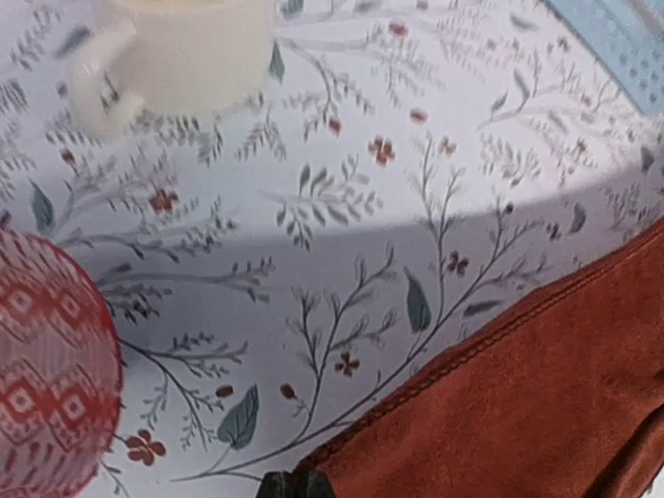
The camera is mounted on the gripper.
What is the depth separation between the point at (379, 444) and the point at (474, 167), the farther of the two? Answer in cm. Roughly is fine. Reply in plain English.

Around 8 centimetres, I think.

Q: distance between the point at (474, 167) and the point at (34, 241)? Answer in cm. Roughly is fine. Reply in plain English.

The distance is about 25 centimetres.

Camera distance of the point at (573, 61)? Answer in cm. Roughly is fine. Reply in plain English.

It's about 34 centimetres away.

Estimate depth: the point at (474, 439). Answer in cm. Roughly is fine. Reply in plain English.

I'd estimate 21 centimetres.

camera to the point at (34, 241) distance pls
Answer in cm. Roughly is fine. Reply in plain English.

15 centimetres or so.

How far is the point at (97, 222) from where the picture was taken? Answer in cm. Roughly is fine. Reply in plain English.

I'd say 21 centimetres.

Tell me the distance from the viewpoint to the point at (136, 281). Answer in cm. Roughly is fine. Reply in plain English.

That's 21 centimetres.

